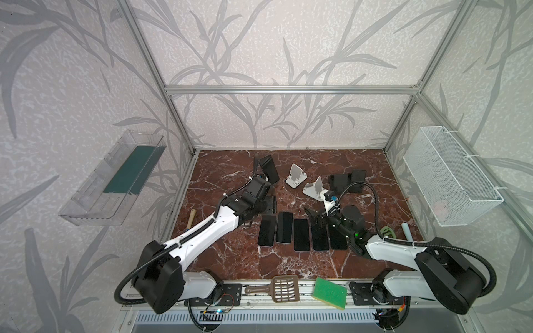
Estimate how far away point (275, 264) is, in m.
0.832
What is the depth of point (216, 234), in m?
0.514
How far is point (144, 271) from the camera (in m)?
0.426
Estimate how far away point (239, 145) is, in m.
1.281
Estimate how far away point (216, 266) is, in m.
0.829
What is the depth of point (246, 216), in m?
0.584
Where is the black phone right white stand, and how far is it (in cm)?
(337, 237), 73.3 cm
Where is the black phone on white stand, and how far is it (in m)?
(286, 216), 0.970 m
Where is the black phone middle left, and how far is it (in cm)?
(267, 227), 95.4 cm
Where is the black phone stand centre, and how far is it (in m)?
(338, 182), 1.005 m
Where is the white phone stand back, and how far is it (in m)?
(297, 176), 1.036 m
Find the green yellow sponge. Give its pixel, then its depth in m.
(332, 293), 0.740 m
